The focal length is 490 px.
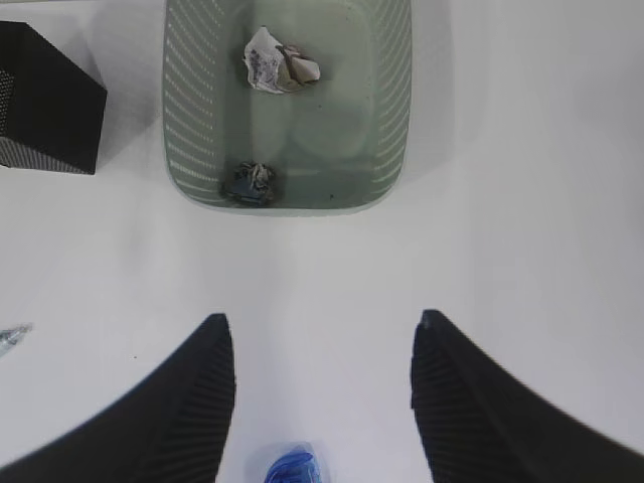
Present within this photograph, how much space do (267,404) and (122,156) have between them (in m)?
0.225

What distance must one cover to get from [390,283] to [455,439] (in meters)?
0.292

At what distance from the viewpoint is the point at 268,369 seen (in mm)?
374

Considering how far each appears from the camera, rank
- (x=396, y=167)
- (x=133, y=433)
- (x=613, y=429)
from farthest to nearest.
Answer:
(x=613, y=429) > (x=396, y=167) > (x=133, y=433)

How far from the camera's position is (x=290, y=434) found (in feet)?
1.206

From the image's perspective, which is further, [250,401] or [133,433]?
[250,401]

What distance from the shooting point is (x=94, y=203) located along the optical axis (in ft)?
1.294

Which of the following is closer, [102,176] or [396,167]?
[396,167]

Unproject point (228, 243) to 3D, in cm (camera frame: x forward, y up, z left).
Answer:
(38.7, -1.7, 7.5)

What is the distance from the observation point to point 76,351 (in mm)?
379

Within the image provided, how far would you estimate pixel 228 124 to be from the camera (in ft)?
1.305

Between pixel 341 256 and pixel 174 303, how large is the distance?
134mm

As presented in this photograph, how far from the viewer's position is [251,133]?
0.396 m

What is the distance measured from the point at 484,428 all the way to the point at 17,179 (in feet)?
1.398

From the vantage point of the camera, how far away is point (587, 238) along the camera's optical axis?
0.381 metres

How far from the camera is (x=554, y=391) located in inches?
14.44

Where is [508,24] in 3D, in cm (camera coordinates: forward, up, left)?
(40.8, 16.2, -15.1)

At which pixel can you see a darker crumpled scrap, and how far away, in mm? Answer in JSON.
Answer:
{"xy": [249, 183], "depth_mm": 374}

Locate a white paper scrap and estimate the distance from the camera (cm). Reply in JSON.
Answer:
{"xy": [280, 60], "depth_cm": 37.5}
